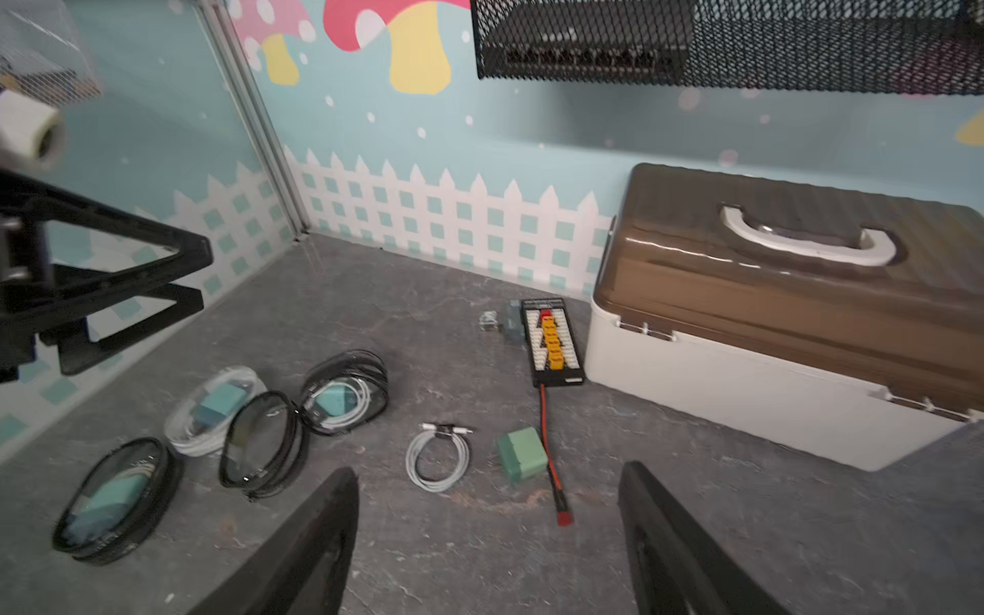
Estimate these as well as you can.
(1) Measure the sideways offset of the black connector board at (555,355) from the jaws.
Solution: 9.2 cm to the right, more or less.
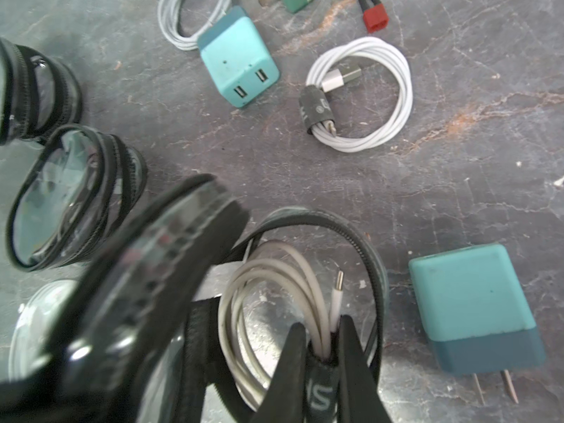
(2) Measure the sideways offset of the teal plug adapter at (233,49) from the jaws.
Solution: 5.5 cm to the left, more or less.
